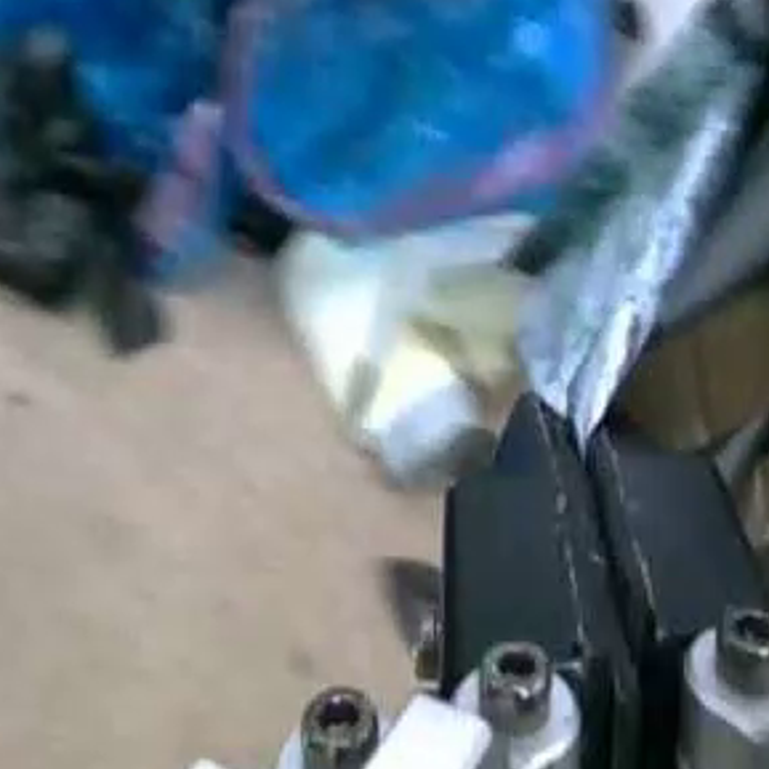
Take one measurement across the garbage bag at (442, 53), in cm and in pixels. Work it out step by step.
Actual size ≈ 27.1 cm
Endpoints: (230, 119), (604, 4)
Apparent size = √((604 − 230)² + (119 − 4)²) = 391 px
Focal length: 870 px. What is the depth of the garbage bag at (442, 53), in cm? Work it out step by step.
Distance from the camera = focal length × actual size / apparent size = 870 × 27.1 / 391 = 60.3 cm
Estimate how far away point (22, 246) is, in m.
0.51
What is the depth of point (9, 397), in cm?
46.8
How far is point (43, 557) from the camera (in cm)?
42.3
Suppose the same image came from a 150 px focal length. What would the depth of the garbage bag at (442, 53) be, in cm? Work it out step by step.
Distance from the camera = focal length × actual size / apparent size = 150 × 27.1 / 391 = 10.4 cm
